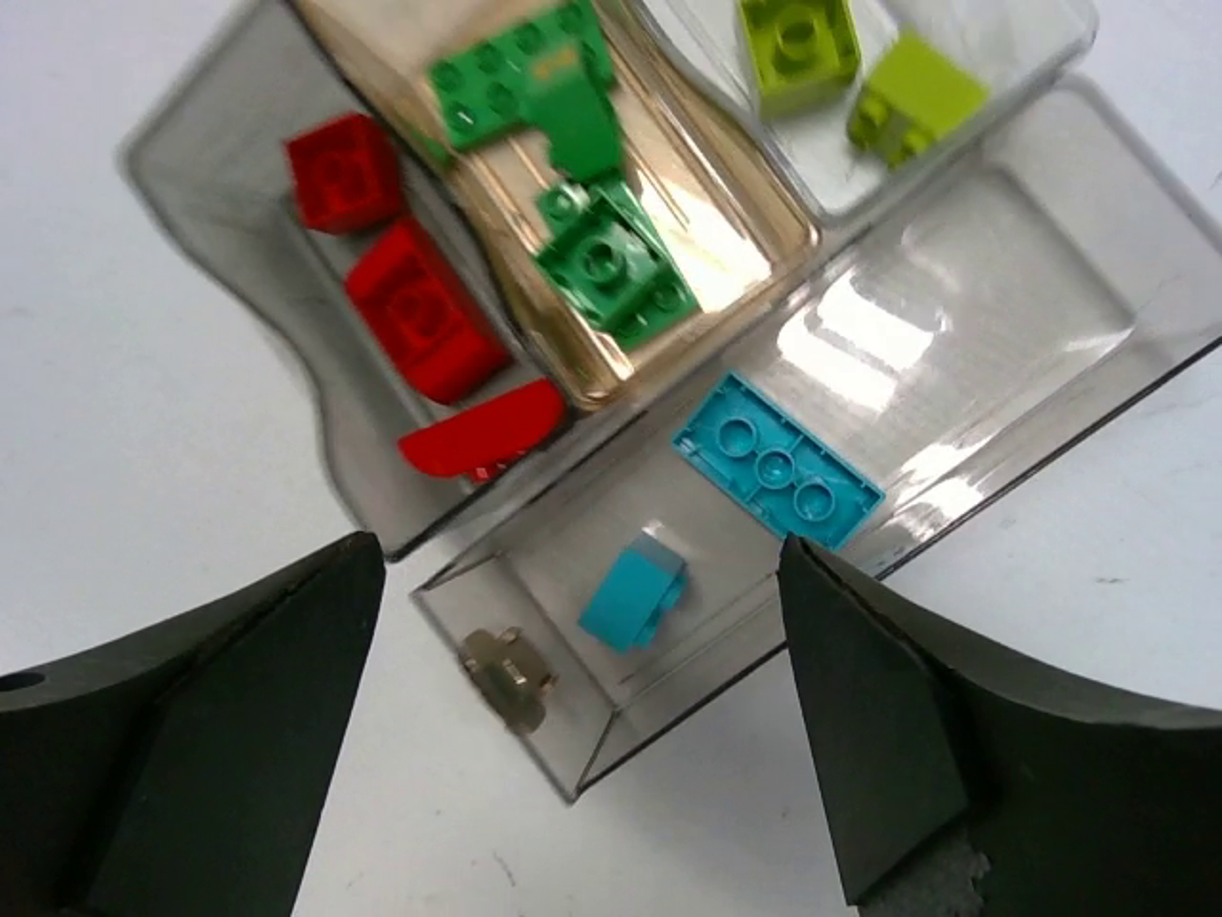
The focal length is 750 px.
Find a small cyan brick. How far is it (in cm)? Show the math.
Location: (632, 589)
Edge pixels: (604, 642), (668, 549)
Size in pixels = √((668 - 604)² + (642 - 549)²) = 113 px
Physical size ≈ 3.9 cm
Depth = focal length × physical size / size in pixels = 750 × 3.9 / 113 = 25.9 cm
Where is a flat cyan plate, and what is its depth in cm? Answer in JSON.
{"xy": [776, 461], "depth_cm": 24.5}
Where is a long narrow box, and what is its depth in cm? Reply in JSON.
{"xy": [955, 304], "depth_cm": 24.7}
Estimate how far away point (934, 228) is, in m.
0.25
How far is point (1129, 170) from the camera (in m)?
0.23
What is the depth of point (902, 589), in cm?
25.7
